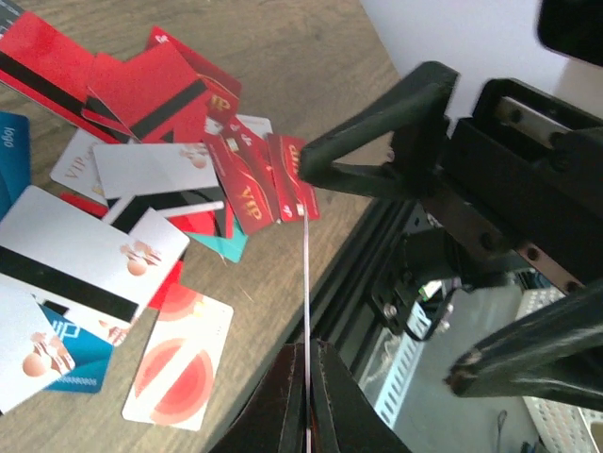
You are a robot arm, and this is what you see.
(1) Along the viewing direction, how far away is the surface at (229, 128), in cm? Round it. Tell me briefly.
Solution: Approximately 32 cm.
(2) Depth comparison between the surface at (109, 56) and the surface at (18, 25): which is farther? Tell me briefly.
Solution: Farther: the surface at (109, 56)
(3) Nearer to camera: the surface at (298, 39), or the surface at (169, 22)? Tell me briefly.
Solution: I'd say the surface at (169, 22).
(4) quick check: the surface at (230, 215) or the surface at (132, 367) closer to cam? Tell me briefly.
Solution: It looks like the surface at (132, 367) is nearer.
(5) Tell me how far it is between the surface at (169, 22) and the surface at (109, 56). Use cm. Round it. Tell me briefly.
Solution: Roughly 7 cm in a straight line.
